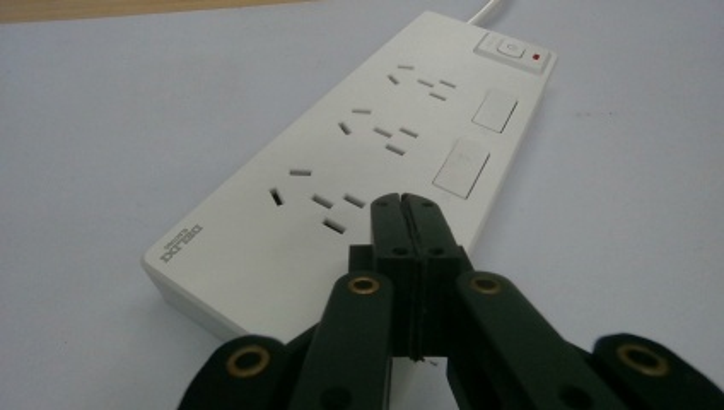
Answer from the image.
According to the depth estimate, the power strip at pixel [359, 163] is 5.6 inches from the camera.
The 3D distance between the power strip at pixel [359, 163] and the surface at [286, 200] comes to 1.3 inches.
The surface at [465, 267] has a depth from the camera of 3.2 inches.
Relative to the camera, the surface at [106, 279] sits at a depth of 5.2 inches.
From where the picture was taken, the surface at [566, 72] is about 9.6 inches away.
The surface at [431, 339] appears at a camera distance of 3.2 inches.
